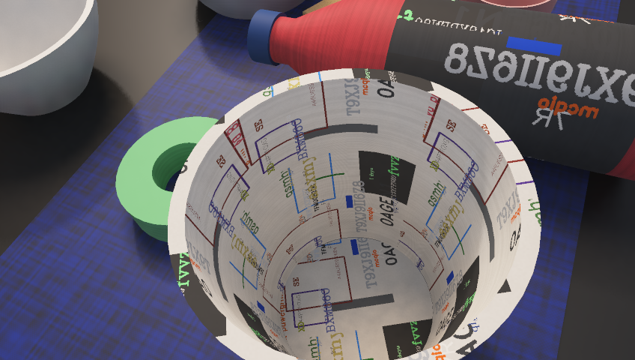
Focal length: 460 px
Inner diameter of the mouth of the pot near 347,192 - 9.5 centimeters
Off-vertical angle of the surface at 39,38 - 35 degrees
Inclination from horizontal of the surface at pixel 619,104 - 50 degrees
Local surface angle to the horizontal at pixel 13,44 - 56 degrees
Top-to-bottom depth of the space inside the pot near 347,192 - 9.1 centimeters
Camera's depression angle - 55 degrees
